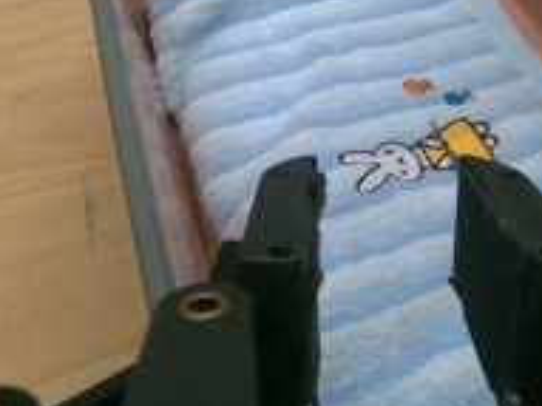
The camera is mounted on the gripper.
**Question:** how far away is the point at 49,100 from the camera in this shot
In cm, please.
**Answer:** Roughly 28.1 cm.

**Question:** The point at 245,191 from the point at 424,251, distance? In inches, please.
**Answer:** Estimated: 2.5 in.

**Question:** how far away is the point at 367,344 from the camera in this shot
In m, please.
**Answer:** Looks like 0.178 m.

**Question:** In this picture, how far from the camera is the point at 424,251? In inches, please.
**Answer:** The camera is 7.7 in from the point at 424,251.

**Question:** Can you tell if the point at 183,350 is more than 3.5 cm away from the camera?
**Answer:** yes

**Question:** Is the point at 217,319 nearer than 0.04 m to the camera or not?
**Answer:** no

